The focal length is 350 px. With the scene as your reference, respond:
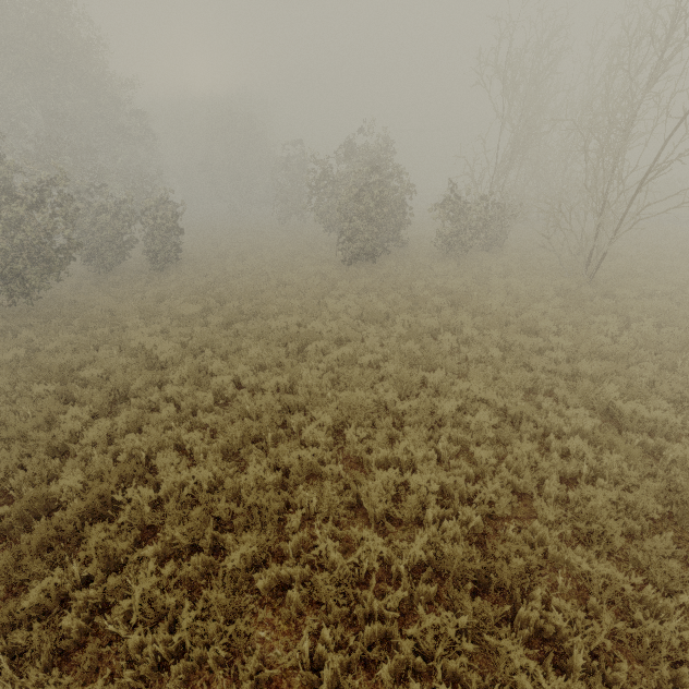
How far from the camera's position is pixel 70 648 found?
407cm

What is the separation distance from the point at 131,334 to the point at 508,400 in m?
11.5

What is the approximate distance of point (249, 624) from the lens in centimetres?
423

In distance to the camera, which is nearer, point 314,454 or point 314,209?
point 314,454

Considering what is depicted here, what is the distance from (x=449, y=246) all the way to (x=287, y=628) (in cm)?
1834

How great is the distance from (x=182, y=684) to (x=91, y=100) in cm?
3433

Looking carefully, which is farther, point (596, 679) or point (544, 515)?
point (544, 515)

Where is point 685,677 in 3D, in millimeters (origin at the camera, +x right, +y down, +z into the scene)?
(3326, 3250, 3419)

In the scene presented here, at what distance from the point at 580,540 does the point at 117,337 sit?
1306 cm

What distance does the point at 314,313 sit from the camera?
1272 cm

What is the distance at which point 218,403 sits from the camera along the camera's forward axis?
27.6 ft

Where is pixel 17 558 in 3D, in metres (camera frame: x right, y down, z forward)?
(-4.42, 2.90, 4.74)

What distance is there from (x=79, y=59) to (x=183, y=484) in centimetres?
3047

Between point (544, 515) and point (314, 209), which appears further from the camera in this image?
point (314, 209)

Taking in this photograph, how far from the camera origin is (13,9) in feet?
66.0

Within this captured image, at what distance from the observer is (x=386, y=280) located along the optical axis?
16.2 meters

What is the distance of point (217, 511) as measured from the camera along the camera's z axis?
17.1 feet

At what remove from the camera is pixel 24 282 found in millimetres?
13388

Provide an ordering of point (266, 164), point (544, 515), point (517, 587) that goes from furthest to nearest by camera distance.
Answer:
point (266, 164) > point (544, 515) > point (517, 587)

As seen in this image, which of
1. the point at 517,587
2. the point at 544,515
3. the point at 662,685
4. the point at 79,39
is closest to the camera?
the point at 662,685

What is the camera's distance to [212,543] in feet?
16.6

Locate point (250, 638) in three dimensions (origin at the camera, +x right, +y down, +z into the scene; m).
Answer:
(-1.11, 3.44, 4.10)
